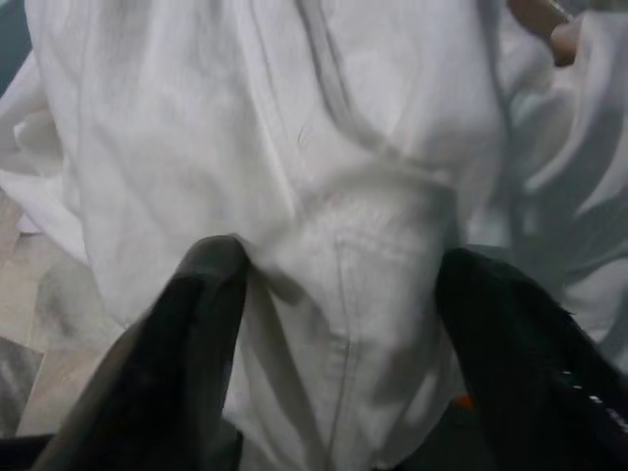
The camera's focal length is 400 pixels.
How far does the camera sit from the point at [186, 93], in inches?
roughly 3.8 in
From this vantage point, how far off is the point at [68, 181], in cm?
roughly 14.6 cm
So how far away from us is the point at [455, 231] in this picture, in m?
roughly 0.092 m
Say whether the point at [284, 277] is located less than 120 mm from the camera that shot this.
yes
